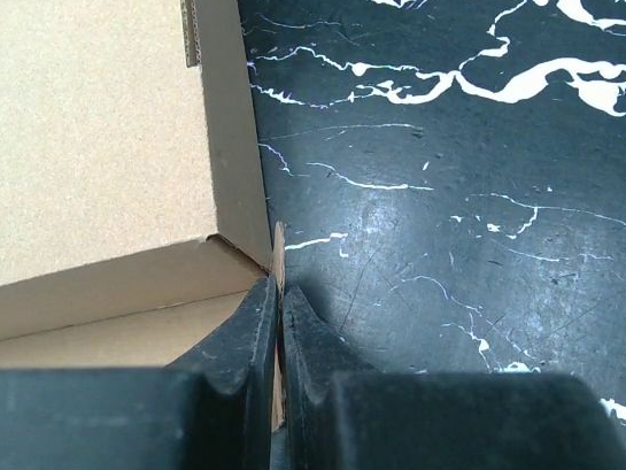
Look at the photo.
- Pick the nearer of pixel 238,12 and pixel 499,163.
- Pixel 499,163.
- Pick the nearer of pixel 106,210 and pixel 322,289.
- Pixel 106,210.
- From this vantage point, how far off is pixel 285,229?
- Around 19.2 centimetres.
- how far is pixel 106,210 from pixel 526,179 in real life
- Around 15.4 centimetres.
- Depth of pixel 292,213 from the viewer?
- Around 19.4 centimetres.
